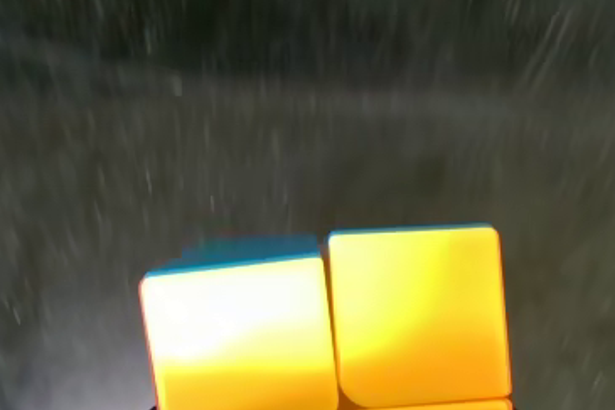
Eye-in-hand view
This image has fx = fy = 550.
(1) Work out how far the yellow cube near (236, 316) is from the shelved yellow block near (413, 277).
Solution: roughly 2.6 cm
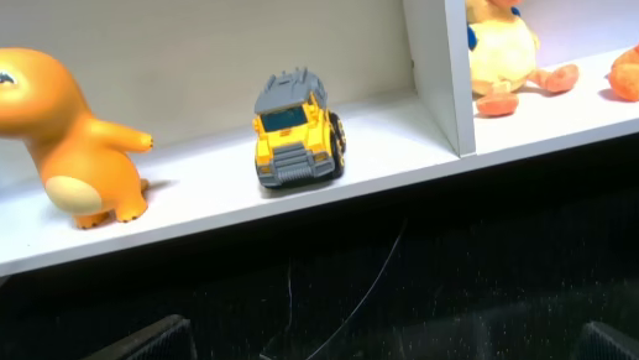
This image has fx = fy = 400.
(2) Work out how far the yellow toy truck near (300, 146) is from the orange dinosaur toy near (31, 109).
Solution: roughly 18.0 cm
